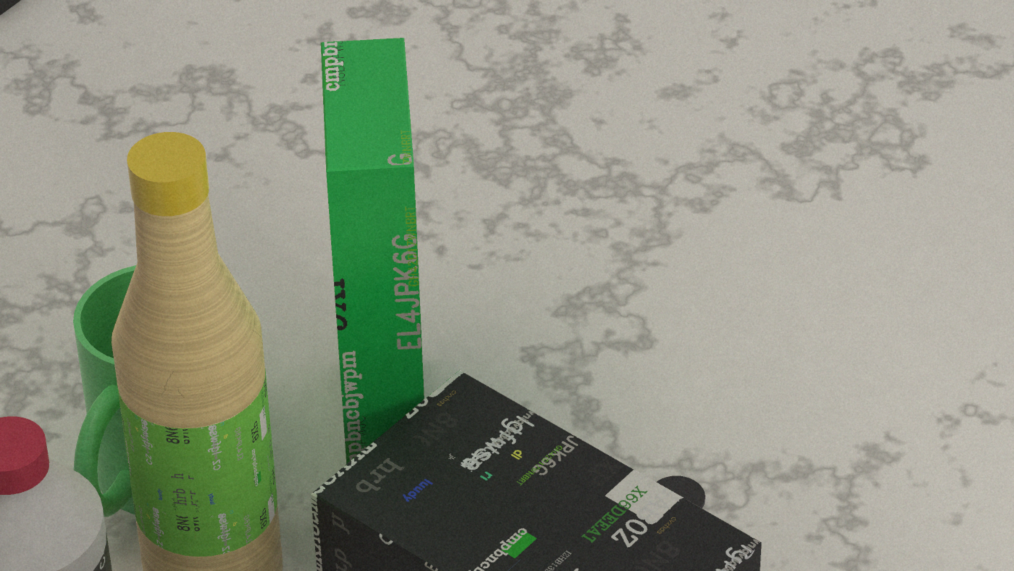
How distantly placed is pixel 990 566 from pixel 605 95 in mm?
360

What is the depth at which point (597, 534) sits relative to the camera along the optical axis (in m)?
1.271

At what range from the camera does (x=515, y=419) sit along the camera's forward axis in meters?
1.321

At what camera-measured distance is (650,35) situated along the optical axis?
161.1cm

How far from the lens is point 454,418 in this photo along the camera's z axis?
1322 mm

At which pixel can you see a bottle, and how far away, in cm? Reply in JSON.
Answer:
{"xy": [192, 380], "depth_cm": 122.4}

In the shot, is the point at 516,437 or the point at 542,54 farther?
the point at 542,54

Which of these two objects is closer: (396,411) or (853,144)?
(396,411)

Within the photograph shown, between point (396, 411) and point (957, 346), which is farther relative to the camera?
point (957, 346)

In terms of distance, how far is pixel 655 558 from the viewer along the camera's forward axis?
1.261 m

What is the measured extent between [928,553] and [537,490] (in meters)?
0.179

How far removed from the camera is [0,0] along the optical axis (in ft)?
5.327

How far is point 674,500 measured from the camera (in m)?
1.285

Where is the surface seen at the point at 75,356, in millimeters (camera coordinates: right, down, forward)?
(-200, 33, 1439)

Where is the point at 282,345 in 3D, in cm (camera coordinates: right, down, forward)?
(-10.4, 2.8, 144.3)

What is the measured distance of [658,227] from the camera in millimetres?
1500

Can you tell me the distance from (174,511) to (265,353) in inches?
6.95

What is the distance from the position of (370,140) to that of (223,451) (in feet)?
0.456
